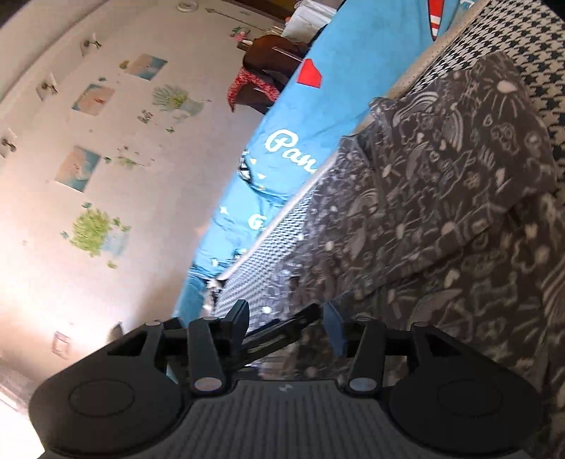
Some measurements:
I'd like to know which is nearer the camera: the spot at (386, 142) or the spot at (67, 246).
a. the spot at (386, 142)
b. the spot at (67, 246)
a

Need the closer of the spot at (151, 111) and the spot at (337, 49) to the camera.
a. the spot at (151, 111)
b. the spot at (337, 49)
b

Out of the spot at (124, 231) and the spot at (415, 235), which one is the farther away?
a. the spot at (415, 235)
b. the spot at (124, 231)
b

what is distance of the spot at (75, 229) to the camera
a. 0.48 m
b. 1.35 m
c. 0.81 m
b

How far is the spot at (151, 111) located from the spot at (124, 231)?
a. 0.97 m
b. 0.59 m
c. 2.64 m
d. 1.60 m
a

Give the 3D distance separating the spot at (337, 49) and the spot at (415, 235).
a. 0.36 m
b. 1.67 m
c. 0.78 m
a

